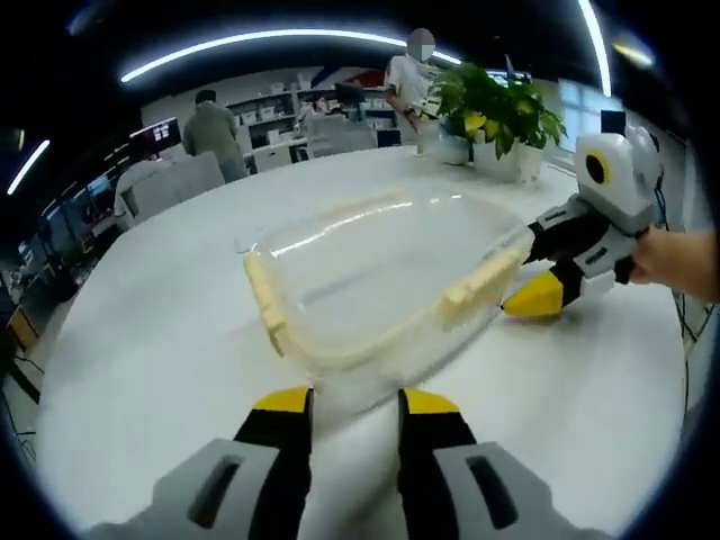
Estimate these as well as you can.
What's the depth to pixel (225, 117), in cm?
158.0 centimeters.
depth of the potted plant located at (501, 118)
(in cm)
36.6 centimeters.
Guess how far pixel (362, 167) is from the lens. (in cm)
63.7 centimeters.
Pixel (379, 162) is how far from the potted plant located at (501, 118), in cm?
40.4 centimeters.
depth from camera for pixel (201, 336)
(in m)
0.172 meters.
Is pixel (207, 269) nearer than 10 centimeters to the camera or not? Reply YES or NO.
NO.
